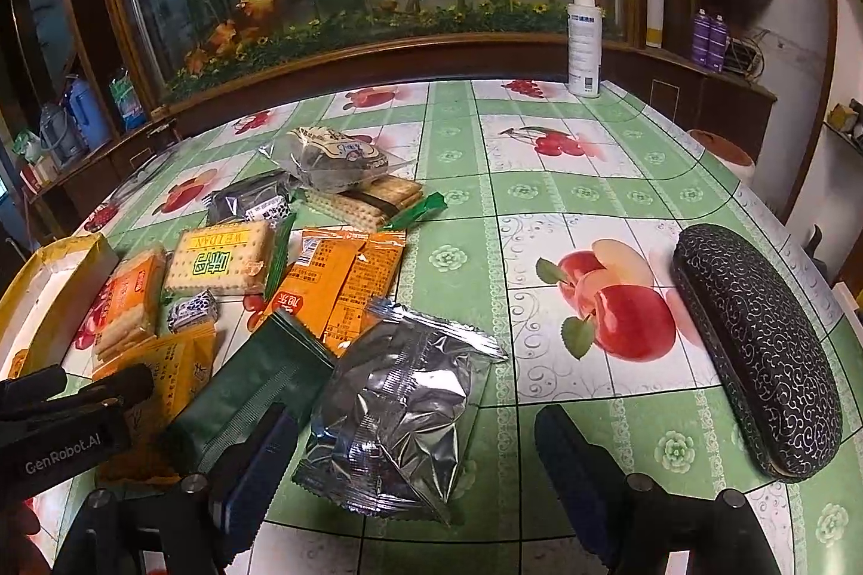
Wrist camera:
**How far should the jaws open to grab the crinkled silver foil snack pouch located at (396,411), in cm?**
6.1 centimetres

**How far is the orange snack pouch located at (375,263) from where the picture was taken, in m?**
0.202 metres

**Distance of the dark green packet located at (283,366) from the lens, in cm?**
16.3 centimetres

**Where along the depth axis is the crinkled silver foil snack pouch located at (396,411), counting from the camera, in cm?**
13.2 centimetres

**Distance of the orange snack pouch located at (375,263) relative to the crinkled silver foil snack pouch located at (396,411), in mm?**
95 millimetres

